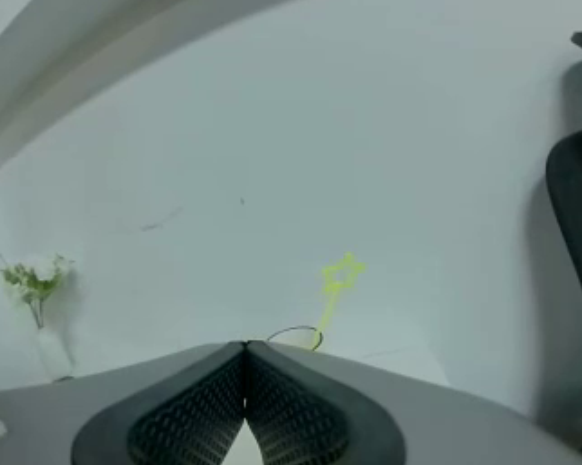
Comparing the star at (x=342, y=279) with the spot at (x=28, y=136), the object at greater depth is the spot at (x=28, y=136).
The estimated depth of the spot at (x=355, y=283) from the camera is 15.6 inches.
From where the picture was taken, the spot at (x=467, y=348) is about 15.1 inches away.
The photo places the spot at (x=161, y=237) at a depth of 17.1 inches.
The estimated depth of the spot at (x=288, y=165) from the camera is 15.2 inches.
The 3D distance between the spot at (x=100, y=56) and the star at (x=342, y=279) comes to 24.4 inches.
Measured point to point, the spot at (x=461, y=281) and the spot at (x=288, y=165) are 11.9 inches apart.
